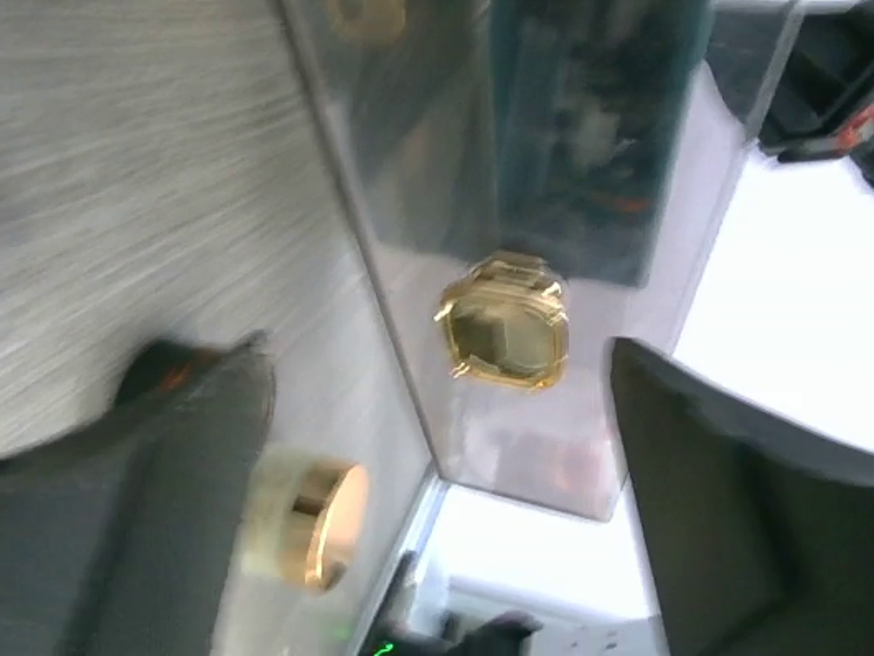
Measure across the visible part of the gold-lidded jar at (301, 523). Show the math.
Real span: about 5.3 cm
Endpoints: (288, 582), (317, 456)
Apparent span = sqrt((317 - 288)^2 + (582 - 456)^2) = 129 px
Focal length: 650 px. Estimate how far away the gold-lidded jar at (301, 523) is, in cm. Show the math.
Depth = focal length * real span / apparent span = 650 * 5.3 / 129 = 26.7 cm
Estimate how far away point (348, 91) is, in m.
0.285
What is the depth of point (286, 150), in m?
0.279
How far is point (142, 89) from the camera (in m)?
0.190
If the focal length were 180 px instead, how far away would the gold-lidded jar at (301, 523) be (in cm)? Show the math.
Depth = focal length * real span / apparent span = 180 * 5.3 / 129 = 7.4 cm
